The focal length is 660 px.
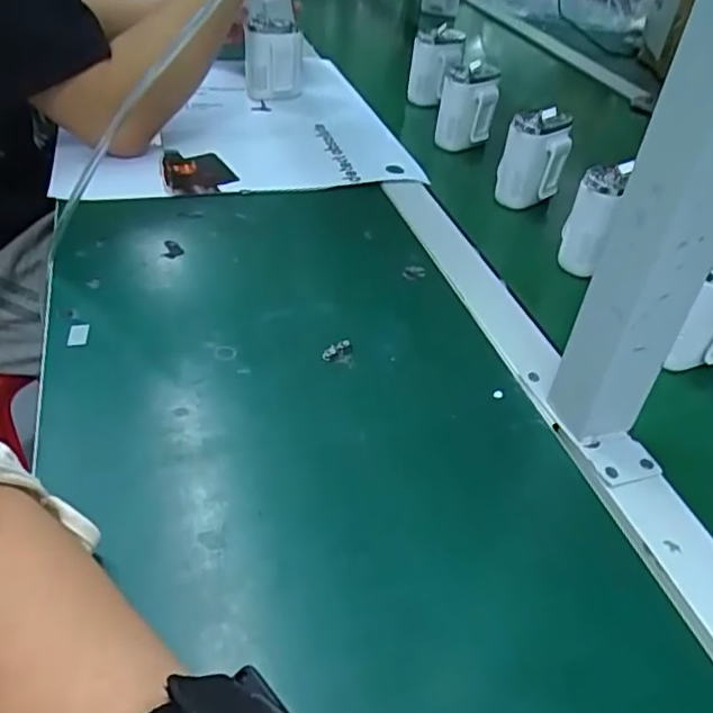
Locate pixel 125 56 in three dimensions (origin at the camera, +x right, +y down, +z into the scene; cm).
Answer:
(-21.5, -27.8, 61.4)

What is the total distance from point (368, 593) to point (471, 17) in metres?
1.37

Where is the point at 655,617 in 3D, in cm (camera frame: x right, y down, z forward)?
(14.7, 12.9, 32.6)

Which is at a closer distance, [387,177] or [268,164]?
[387,177]

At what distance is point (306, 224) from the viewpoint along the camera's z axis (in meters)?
0.58

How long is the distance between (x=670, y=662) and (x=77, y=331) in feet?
1.29

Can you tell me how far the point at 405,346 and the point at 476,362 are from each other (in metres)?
0.05

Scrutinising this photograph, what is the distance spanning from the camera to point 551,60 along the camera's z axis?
1.33 meters

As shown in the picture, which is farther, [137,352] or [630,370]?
[137,352]

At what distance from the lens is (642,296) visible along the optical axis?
1.086ft

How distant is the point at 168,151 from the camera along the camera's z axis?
2.171 feet

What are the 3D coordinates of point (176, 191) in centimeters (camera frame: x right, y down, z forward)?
(-16.5, -15.0, 60.3)

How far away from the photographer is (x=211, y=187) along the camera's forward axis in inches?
23.66

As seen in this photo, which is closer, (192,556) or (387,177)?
(192,556)

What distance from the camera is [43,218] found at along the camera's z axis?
2.365 feet

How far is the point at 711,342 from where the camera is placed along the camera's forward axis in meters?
0.45

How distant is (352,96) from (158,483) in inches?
25.52

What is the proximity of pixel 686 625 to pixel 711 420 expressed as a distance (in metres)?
0.19

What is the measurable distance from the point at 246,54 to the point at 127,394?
486 millimetres

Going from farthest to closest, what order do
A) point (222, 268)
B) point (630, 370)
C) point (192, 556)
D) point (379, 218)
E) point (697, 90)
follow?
point (379, 218) > point (222, 268) > point (630, 370) > point (192, 556) > point (697, 90)

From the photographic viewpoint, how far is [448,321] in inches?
18.80

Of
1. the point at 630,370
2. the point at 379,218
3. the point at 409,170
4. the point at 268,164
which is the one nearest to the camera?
the point at 630,370

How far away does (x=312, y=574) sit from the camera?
32.5cm
